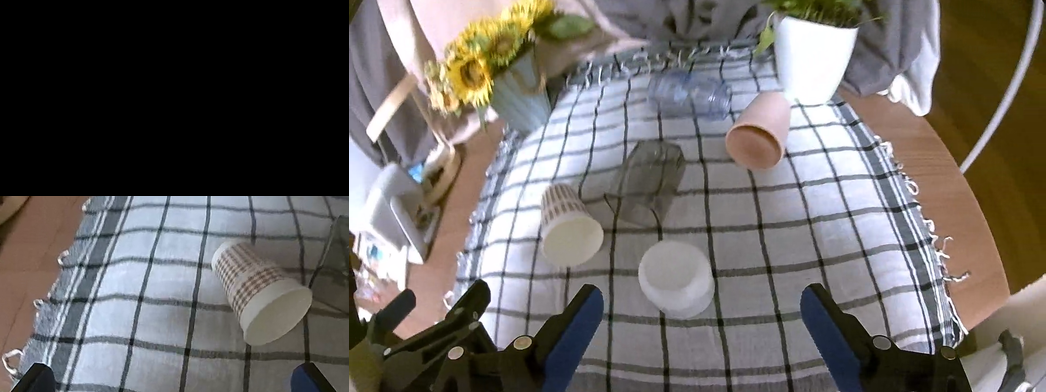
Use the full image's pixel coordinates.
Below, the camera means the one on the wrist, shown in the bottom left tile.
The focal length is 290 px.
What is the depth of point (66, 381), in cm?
28.1
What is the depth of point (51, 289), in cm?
36.2
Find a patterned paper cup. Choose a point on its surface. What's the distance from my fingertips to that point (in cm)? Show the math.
Where the fingertips would meet: at (173, 359), depth ~ 13.1 cm
Patterned paper cup: at (259, 294), depth ~ 23.4 cm
Forward = object depth - fingertip depth = 23.4 - 13.1 = 10.3 cm
Right of the fingertips ~ 7.2 cm
Down from the fingertips ~ -2.6 cm
Total distance = sqrt(forward**2 + right**2 + down**2) = sqrt(10.3**2 + 7.2**2 + (-2.6)**2) = 12.8 cm
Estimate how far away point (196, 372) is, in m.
0.267
